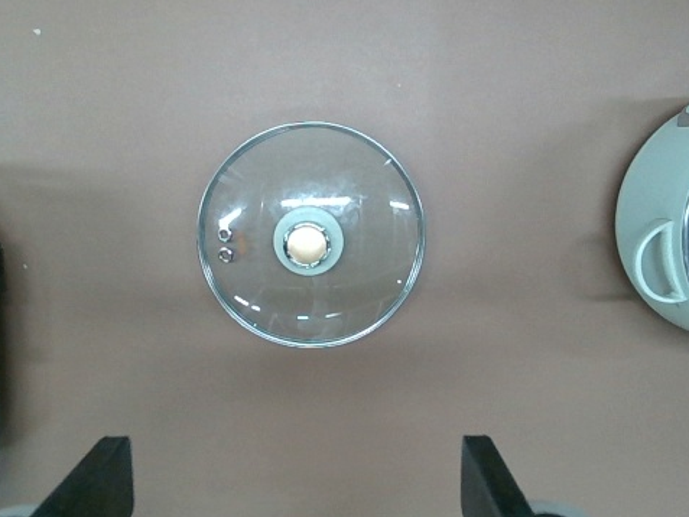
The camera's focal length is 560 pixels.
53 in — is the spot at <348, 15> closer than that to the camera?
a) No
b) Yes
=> b
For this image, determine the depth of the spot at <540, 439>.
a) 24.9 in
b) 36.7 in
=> a
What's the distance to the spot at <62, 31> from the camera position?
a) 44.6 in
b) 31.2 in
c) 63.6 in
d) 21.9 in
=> d
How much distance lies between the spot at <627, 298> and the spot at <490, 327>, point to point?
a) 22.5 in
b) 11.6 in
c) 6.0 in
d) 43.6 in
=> c
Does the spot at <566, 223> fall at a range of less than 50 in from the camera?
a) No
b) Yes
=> b
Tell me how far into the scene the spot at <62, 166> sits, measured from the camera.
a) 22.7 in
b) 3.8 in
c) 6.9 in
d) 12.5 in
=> a
